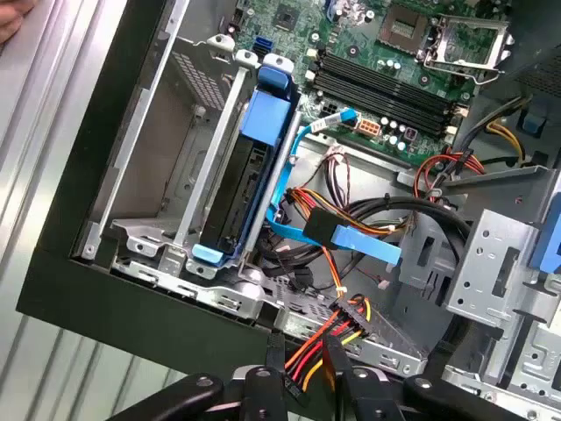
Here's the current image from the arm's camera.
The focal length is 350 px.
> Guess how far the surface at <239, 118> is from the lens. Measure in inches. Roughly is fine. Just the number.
8
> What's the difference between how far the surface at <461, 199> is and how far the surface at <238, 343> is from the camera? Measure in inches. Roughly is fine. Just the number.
4
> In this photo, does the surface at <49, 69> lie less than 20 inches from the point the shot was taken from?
Yes.
